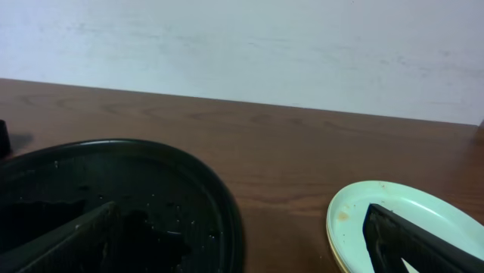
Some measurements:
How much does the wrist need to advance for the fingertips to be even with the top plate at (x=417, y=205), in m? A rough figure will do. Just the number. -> 0.18
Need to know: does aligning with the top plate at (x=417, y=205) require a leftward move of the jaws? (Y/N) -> N.
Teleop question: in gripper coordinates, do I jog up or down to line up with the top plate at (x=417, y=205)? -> down
